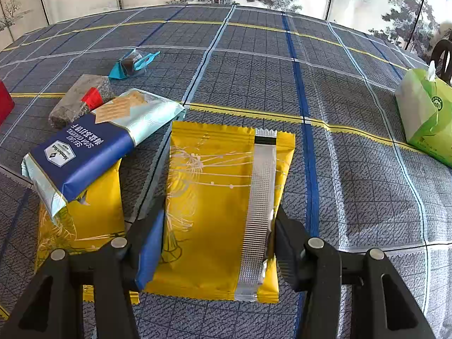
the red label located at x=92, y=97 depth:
6.2 in
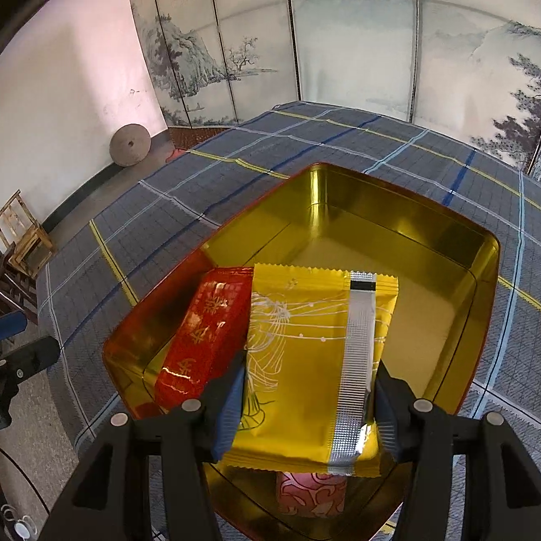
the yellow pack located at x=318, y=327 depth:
4.3 in
